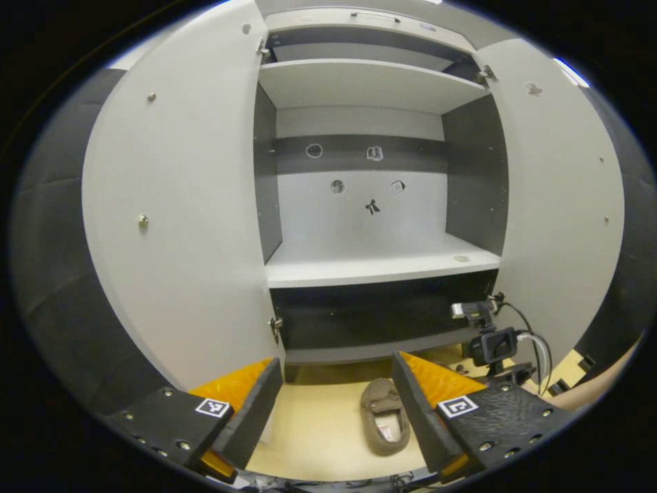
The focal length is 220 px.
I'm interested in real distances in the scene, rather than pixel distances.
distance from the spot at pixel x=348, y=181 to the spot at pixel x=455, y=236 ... 36.6 centimeters
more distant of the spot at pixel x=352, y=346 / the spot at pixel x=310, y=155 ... the spot at pixel x=310, y=155
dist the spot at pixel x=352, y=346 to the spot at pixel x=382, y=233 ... 37.8 centimeters
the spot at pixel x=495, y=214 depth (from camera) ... 38.3 centimeters
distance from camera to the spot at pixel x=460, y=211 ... 53.7 centimeters
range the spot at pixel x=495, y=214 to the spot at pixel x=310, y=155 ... 52.0 centimeters
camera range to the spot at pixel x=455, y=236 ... 56.8 centimeters
